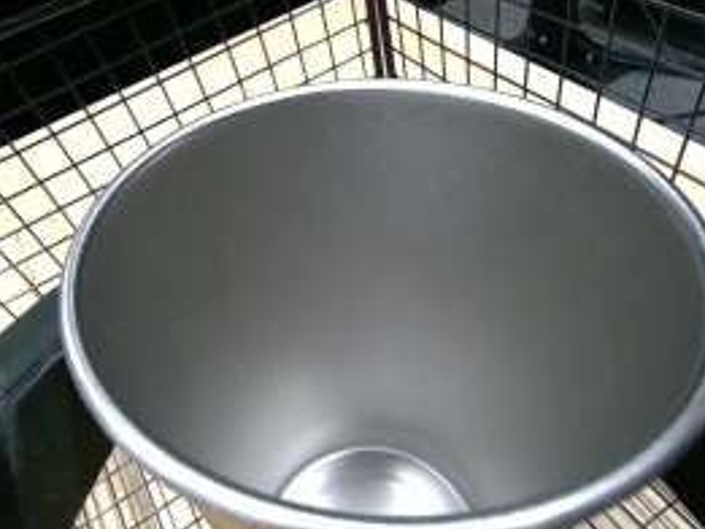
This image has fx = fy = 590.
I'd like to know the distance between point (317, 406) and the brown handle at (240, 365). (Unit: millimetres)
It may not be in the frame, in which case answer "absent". absent
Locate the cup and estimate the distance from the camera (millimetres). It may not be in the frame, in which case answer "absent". (401, 325), 131 mm
